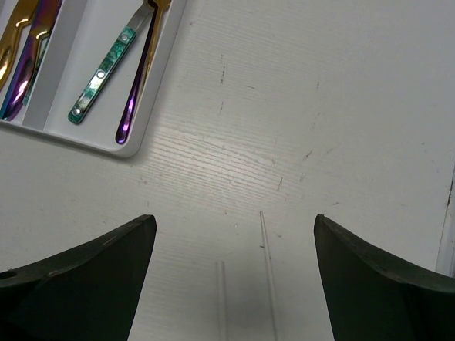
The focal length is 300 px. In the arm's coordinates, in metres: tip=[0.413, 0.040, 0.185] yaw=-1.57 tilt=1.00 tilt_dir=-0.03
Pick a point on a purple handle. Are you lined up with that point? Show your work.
Purple handle: pixel (18, 89)
Going straight down, the gripper lands at: (233, 223)
Error right in the picture ≈ -0.224 m
Error up in the picture ≈ 0.137 m
Picture right, in the arm's axes = (cos(yaw), sin(yaw)) = (cos(-1.57), sin(-1.57)) = (0.001, -1.000)
Picture up, in the arm's axes = (-sin(yaw), cos(yaw)) = (1.000, 0.001)
Move = error right * picture right + error up * picture up = -0.224 * (0.001, -1.000) + 0.137 * (1.000, 0.001) = (0.137, 0.224) m
New position = tip + move = (0.413, 0.040) + (0.137, 0.224) = (0.550, 0.264) m
Distance to move = sqrt(0.137^2 + 0.224^2) = 0.263 m
Lined up (within 0.02 m)? 0.263 >= 0.02, so no
